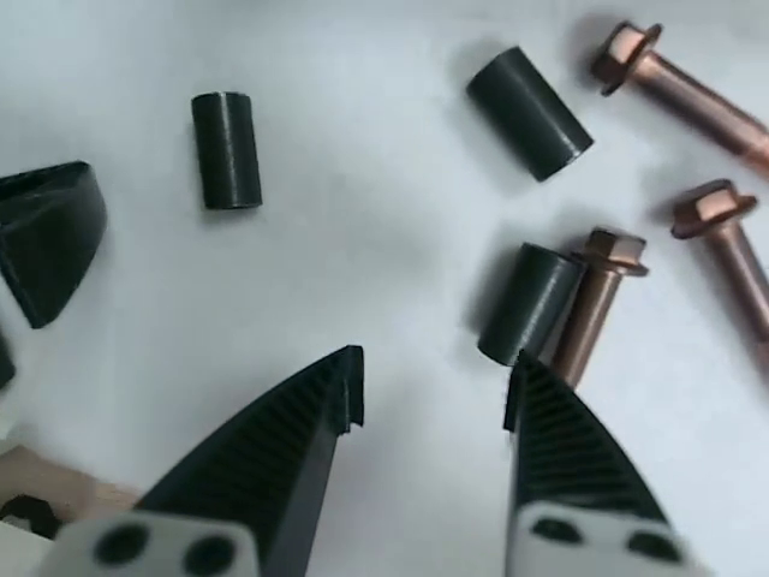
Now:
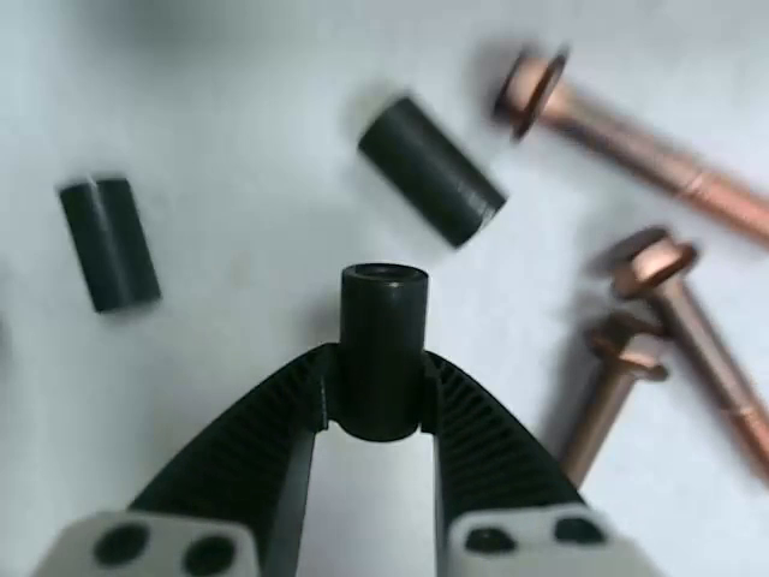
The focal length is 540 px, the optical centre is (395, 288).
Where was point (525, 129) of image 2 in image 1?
[616, 86]
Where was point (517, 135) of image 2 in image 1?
[606, 92]
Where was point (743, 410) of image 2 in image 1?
out of view
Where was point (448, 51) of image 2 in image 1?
[556, 20]
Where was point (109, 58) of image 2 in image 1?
out of view
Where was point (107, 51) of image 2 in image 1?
out of view
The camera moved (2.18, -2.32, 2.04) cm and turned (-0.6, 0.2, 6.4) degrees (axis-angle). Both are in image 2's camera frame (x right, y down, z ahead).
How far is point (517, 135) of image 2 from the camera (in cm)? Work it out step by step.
In image 1: (606, 92)
Lens distortion: small
Corrected for the turn = (606, 92) rotated by (0.6, -0.2, -6.4) degrees = (581, 64)
Shift in y = 64 - 135 = -71 px
Pixels from centre = 64 - 288 = -224 px
Depth = (focal length · move down - pixels from centre · move ahead) / shift = (540 · (-2.32) - (-224) · 2.04) / (-71) = (-1252.8 - (-456.96)) / (-71) = -795.84 / (-71) = 11.2 cm
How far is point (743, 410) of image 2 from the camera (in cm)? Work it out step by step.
In image 1: out of view, so can't triangulate
Depth ≈ 12.6 cm
